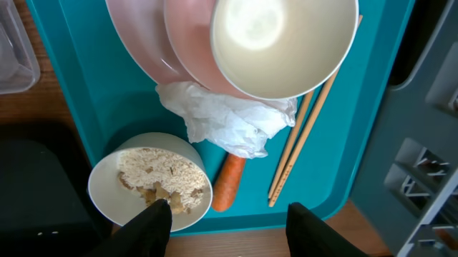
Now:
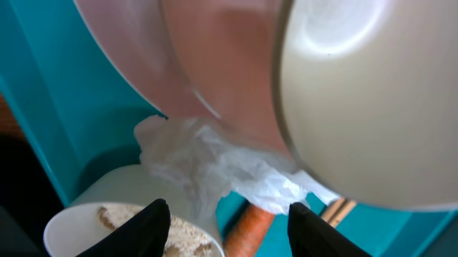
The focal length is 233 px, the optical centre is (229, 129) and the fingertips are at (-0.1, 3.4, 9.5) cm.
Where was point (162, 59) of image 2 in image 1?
[159, 51]
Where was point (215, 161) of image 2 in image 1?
[198, 106]
